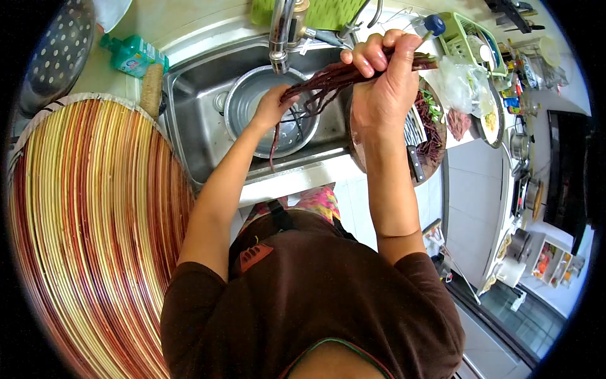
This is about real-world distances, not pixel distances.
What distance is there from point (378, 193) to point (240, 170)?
0.850ft

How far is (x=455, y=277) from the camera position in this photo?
4.184 feet

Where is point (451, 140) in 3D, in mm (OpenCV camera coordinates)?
(587, -155, 592)

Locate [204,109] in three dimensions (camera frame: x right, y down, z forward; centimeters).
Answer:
(-37.5, -26.5, 63.4)

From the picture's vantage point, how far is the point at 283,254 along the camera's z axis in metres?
0.304

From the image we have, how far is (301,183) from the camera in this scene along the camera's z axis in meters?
0.536

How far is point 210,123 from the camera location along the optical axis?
2.154 ft

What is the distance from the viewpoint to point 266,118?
408mm

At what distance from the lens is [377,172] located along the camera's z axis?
0.831 feet

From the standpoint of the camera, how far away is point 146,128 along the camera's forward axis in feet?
0.969

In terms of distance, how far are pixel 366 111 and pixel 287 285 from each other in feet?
0.818

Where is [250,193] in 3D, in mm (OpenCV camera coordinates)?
(-147, 40, 521)

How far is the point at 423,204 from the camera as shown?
1577 mm

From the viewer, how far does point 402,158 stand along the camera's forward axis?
22.5 centimetres

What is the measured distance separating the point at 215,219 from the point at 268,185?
0.777 feet

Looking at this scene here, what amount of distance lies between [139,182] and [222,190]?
7.21 inches
